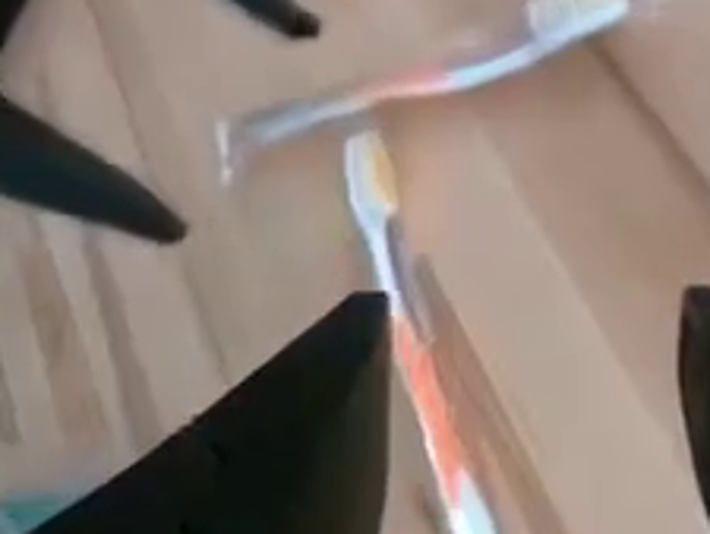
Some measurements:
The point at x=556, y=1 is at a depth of 285 mm.
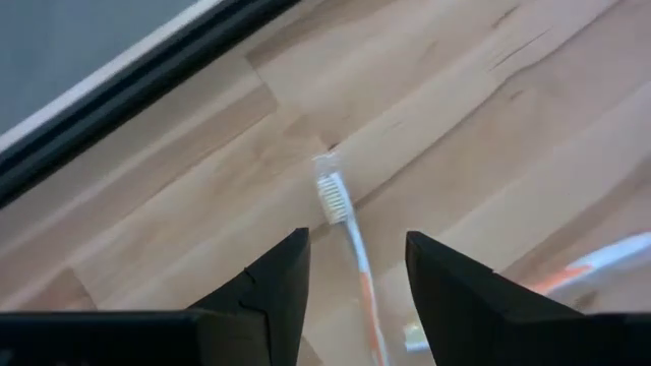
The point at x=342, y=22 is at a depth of 224 mm.
